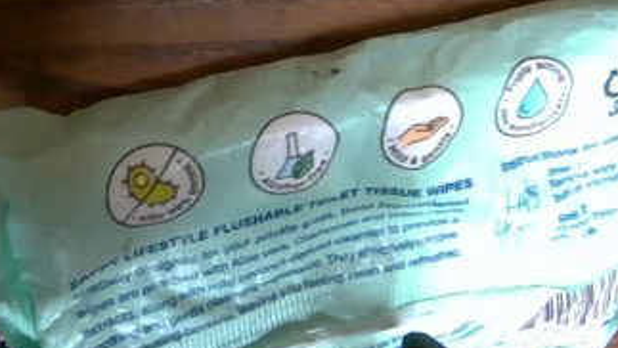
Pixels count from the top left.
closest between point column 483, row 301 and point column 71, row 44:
point column 71, row 44
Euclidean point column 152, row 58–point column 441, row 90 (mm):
44
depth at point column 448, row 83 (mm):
94
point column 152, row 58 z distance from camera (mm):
95
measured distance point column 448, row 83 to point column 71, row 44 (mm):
56
